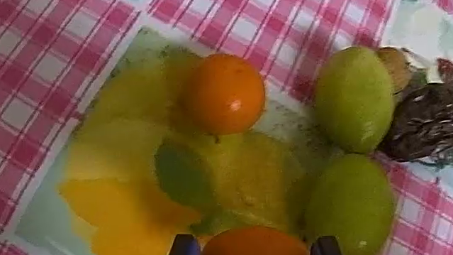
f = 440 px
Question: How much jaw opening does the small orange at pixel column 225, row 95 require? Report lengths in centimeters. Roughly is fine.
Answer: I'd say 3 centimeters.

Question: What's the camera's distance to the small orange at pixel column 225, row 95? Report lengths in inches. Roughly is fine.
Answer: Roughly 7 inches from the viewpoint.

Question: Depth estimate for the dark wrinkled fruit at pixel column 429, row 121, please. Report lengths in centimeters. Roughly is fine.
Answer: I'd say 20 centimeters.

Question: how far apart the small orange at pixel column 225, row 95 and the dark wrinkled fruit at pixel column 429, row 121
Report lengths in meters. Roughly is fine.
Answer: The distance is about 0.11 meters.

